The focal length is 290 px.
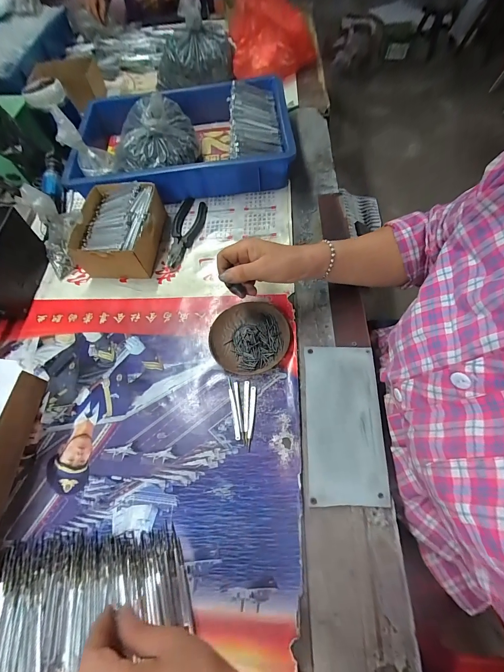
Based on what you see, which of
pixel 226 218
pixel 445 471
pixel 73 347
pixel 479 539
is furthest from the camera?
pixel 226 218

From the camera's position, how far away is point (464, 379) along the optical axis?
23.6cm

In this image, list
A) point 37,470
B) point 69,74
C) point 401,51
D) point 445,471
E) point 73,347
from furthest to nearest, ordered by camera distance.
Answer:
point 401,51
point 69,74
point 73,347
point 37,470
point 445,471

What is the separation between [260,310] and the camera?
1.490 ft

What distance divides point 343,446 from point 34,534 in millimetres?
394

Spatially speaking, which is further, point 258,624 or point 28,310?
point 28,310

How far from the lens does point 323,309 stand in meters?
0.458

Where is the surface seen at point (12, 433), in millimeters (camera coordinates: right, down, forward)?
(-322, 131, 389)

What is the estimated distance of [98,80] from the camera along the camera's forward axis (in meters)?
0.698

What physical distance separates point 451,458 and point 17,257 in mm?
646

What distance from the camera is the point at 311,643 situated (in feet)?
0.957

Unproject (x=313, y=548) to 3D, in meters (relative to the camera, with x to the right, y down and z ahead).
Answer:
(0.070, 0.241, 0.328)

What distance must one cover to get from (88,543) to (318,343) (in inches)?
15.20

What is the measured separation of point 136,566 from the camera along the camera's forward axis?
326 millimetres

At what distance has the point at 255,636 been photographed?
0.299 metres

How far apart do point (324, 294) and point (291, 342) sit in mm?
100

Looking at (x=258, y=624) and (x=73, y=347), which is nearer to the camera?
(x=258, y=624)

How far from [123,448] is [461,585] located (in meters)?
0.450

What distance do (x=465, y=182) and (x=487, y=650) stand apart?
1929 mm

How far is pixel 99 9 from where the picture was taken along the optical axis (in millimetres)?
838

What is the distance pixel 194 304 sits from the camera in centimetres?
48.4

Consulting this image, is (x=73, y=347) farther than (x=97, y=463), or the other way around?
(x=73, y=347)

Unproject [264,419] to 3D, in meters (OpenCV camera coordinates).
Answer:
(0.017, 0.114, 0.394)
